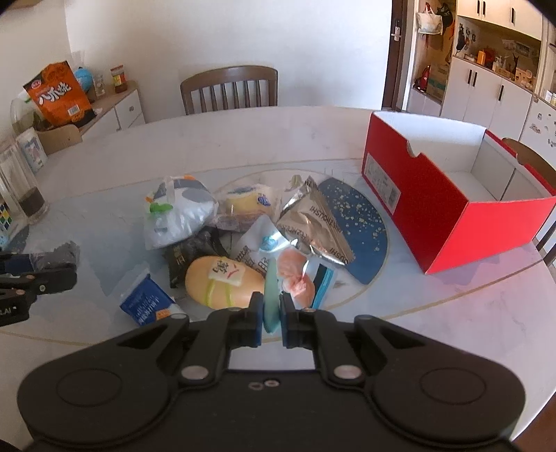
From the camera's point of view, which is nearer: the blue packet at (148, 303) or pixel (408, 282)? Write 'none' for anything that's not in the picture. The blue packet at (148, 303)
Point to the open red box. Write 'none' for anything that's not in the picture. (431, 195)
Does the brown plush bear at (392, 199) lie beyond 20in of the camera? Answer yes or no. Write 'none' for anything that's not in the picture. none
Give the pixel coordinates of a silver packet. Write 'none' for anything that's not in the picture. (313, 223)
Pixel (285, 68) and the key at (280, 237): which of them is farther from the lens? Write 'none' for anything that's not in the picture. none
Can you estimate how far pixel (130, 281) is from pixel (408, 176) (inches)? 12.6in
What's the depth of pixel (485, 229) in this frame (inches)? 7.8in
